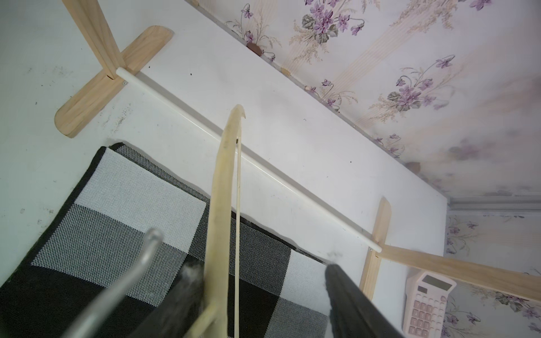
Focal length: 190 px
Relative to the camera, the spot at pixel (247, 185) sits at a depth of 0.351 m.
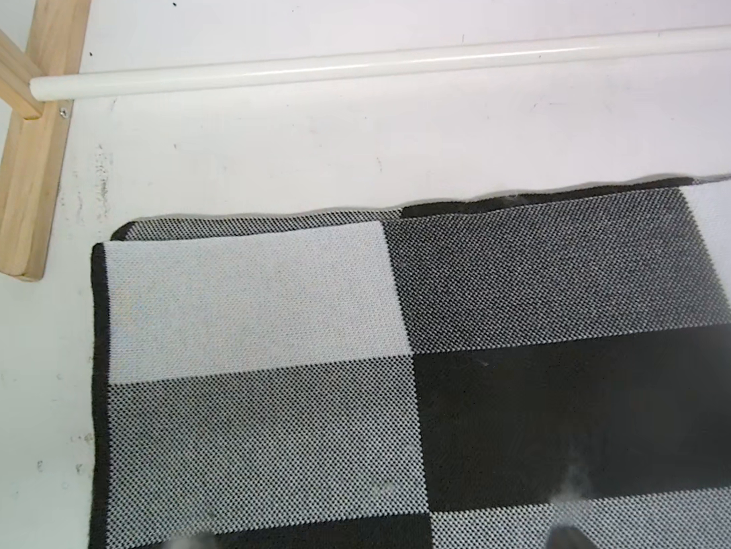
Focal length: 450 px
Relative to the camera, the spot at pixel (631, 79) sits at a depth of 0.287 m.
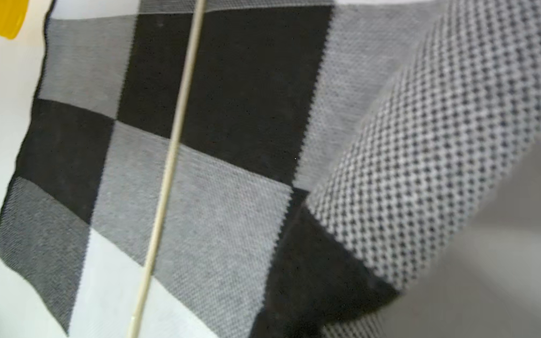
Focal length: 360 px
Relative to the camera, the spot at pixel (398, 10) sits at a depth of 0.127 m.
